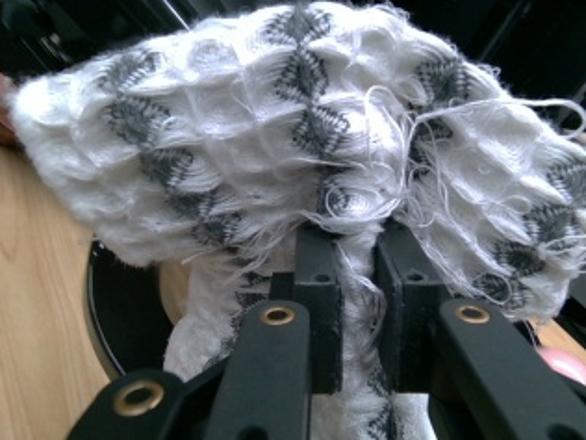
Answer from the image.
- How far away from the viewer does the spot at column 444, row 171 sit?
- Roughly 10 cm
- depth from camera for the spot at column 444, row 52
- Roughly 9 cm
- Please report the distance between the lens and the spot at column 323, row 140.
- Roughly 9 cm
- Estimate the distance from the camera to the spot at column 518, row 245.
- Roughly 10 cm
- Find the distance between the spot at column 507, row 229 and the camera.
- Roughly 10 cm
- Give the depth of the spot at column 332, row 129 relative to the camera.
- Roughly 9 cm
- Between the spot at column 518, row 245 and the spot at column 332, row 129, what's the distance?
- Roughly 5 cm
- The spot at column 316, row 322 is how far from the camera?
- Roughly 8 cm
